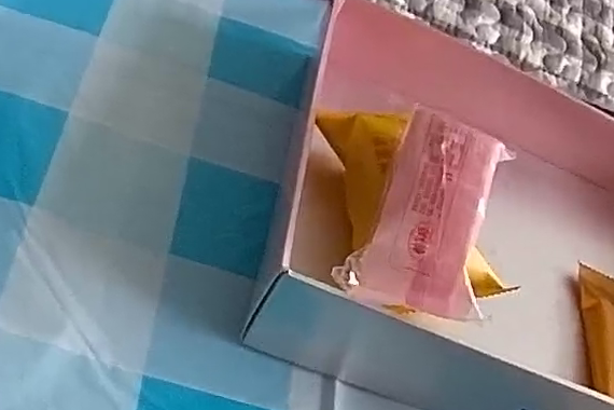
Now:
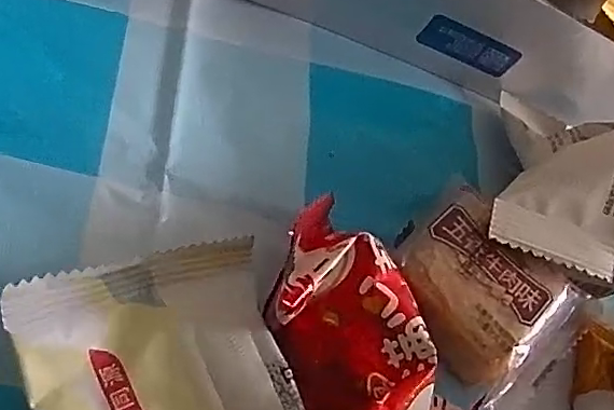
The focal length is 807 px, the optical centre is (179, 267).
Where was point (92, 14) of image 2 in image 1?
out of view
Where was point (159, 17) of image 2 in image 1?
out of view
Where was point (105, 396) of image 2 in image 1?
out of view
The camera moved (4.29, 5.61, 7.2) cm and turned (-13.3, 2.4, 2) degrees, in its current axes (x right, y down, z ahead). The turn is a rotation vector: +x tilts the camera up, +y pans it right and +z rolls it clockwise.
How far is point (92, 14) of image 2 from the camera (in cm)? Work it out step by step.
Same point in image 1: out of view, so can't triangulate
Depth by eye ≈ 21.8 cm
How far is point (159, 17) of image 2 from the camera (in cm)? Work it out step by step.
Same point in image 1: out of view, so can't triangulate
Depth by eye ≈ 22.4 cm
